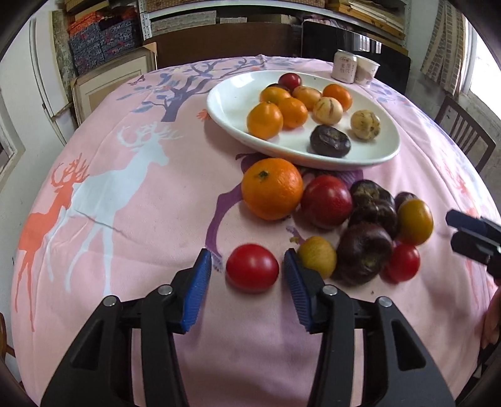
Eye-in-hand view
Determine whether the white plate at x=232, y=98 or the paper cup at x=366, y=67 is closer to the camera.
the white plate
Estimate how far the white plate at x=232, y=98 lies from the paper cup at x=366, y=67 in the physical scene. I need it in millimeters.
417 mm
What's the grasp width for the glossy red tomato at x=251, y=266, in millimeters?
30 mm
